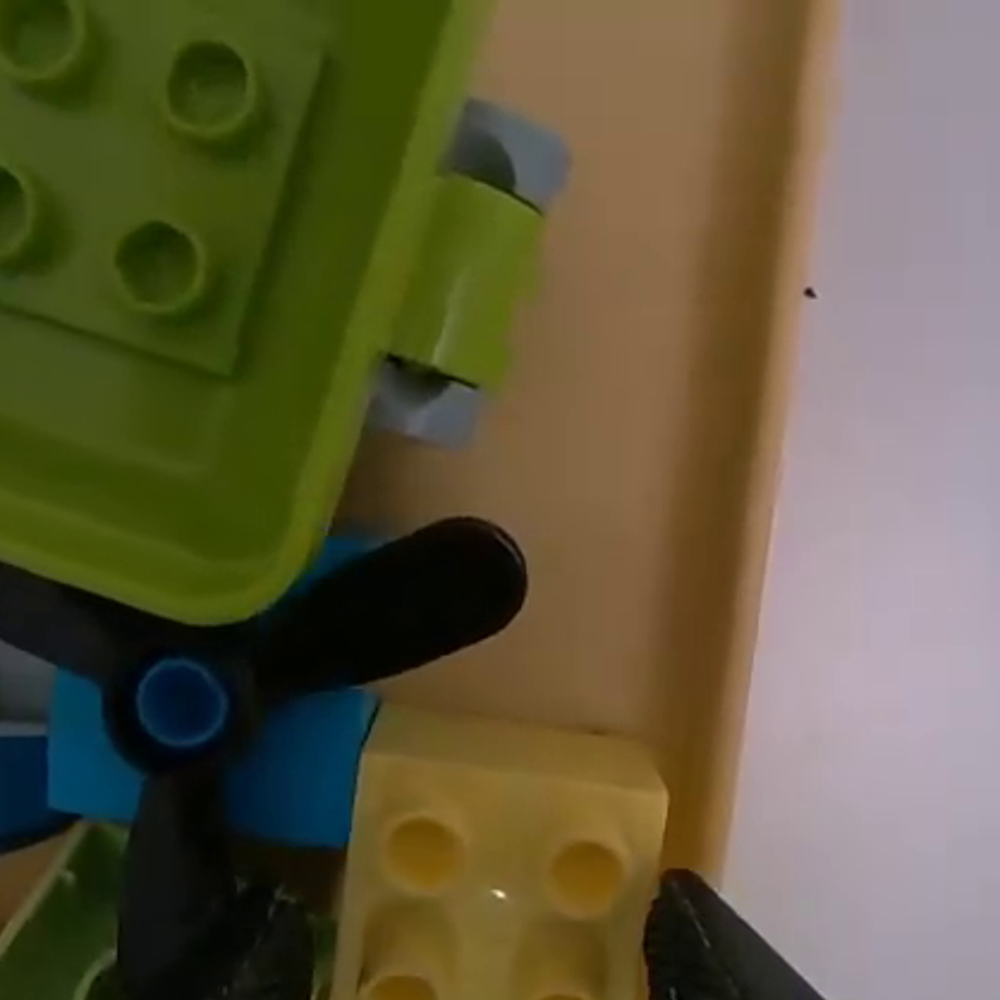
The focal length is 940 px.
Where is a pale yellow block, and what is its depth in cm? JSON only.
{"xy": [491, 919], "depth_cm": 9.4}
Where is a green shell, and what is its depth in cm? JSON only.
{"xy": [94, 395], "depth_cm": 8.3}
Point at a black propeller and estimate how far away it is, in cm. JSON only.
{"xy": [415, 596], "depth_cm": 8.5}
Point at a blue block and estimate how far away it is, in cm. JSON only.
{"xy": [309, 766], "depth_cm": 9.3}
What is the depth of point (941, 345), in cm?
10.6
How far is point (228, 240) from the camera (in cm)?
8.1
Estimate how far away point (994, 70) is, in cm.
10.1
